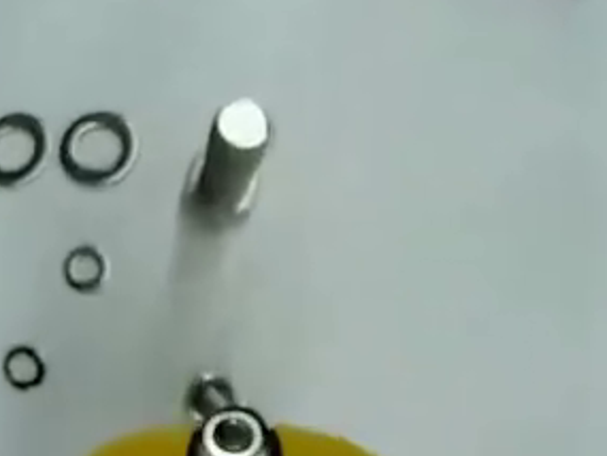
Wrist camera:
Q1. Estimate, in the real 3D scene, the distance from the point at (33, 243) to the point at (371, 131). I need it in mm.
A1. 167mm

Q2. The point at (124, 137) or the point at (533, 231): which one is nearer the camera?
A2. the point at (124, 137)

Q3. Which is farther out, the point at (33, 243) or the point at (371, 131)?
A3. the point at (371, 131)

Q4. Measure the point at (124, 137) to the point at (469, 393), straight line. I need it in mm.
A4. 205mm

